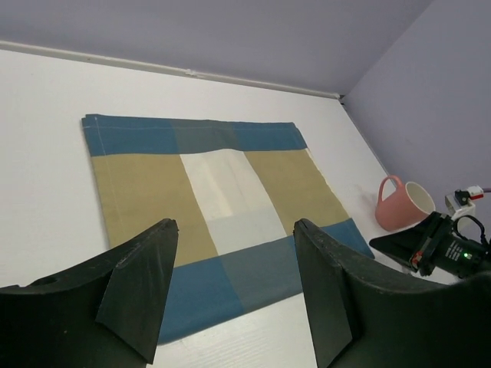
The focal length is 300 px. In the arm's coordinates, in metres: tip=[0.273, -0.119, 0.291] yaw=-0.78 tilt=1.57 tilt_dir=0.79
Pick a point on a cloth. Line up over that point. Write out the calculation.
Cloth: at (235, 183)
Where the gripper would land: (138, 339)
Error right in the image: about 0.114 m
Error up in the image: about 0.267 m
Image right, in the arm's axes = (cos(yaw), sin(yaw)) = (cos(-0.78), sin(-0.78)) = (0.711, -0.703)
Image up, in the arm's axes = (-sin(yaw), cos(yaw)) = (0.703, 0.711)
Move = error right * image right + error up * image up = 0.114 * (0.711, -0.703) + 0.267 * (0.703, 0.711) = (0.269, 0.110) m
New position = tip + move = (0.273, -0.119) + (0.269, 0.110) = (0.542, -0.009) m
Length of the move = sqrt(0.269^2 + 0.110^2) = 0.291 m
Lined up already (within 0.02 m)? 0.291 >= 0.02, so no
